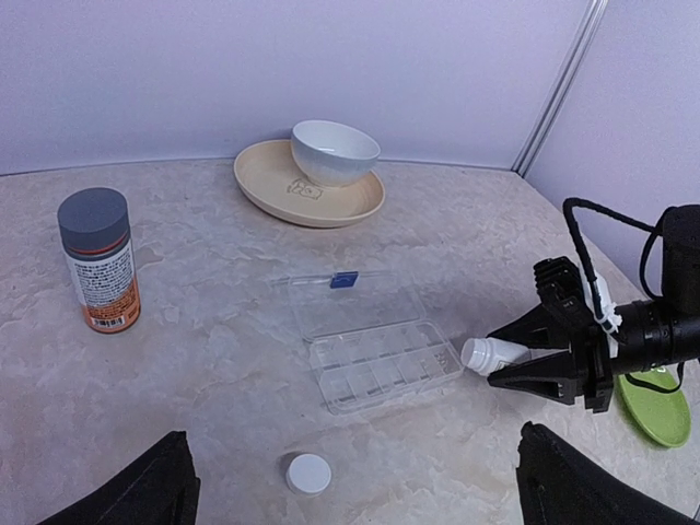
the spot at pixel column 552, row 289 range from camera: 21.6 centimeters
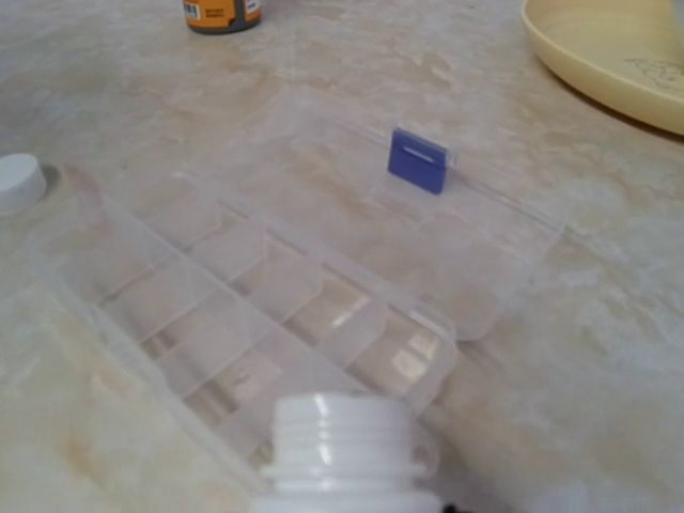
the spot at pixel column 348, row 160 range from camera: 22.8 centimeters
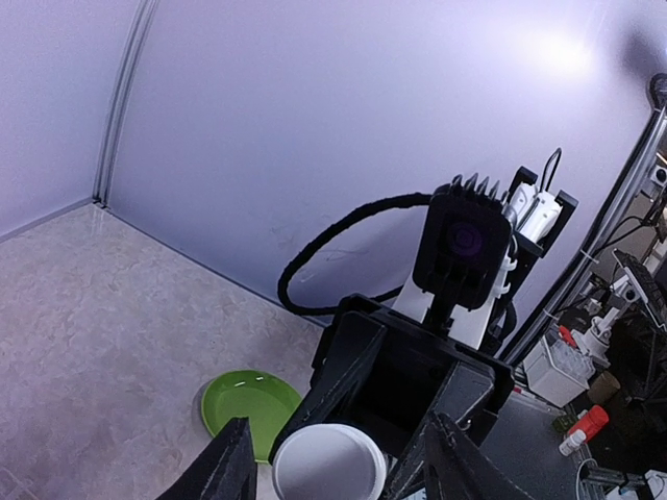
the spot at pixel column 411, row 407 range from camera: 16.5 centimeters
